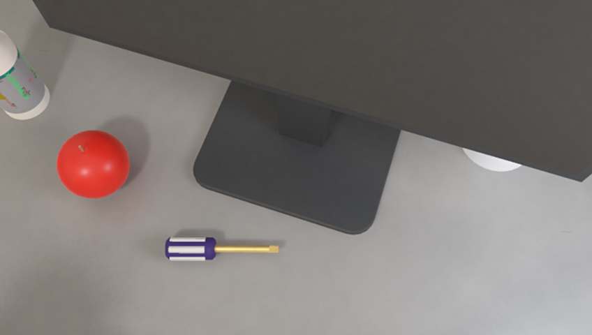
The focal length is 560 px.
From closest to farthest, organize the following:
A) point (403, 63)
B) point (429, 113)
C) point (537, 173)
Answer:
point (403, 63) → point (429, 113) → point (537, 173)

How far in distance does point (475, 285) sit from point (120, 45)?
1.500 ft

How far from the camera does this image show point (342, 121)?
68.4 centimetres

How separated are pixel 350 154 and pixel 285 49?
8.10 inches

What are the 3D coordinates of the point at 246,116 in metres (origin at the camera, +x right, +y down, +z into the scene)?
(-0.061, -0.062, 0.687)

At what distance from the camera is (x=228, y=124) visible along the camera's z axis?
682 millimetres

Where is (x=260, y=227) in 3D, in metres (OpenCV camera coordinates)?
(-0.041, 0.068, 0.640)

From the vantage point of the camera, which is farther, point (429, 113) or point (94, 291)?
point (94, 291)

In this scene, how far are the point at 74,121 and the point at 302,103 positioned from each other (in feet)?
0.979

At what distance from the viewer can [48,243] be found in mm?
632

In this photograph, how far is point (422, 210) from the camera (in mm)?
649

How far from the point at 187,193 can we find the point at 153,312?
13.8cm

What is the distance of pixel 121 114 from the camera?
2.296ft

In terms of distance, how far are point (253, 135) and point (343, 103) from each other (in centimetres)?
16.4

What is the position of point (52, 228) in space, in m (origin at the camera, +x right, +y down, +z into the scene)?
(-0.276, 0.069, 0.640)

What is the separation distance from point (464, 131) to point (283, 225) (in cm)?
23.1

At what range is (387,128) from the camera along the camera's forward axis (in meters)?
0.681

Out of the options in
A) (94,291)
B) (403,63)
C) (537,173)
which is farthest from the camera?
(537,173)

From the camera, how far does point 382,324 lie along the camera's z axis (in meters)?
0.597

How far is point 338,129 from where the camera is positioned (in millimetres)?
680

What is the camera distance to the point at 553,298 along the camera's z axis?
1.995ft

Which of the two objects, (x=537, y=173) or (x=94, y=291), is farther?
(x=537, y=173)

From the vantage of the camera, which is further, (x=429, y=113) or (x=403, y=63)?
(x=429, y=113)
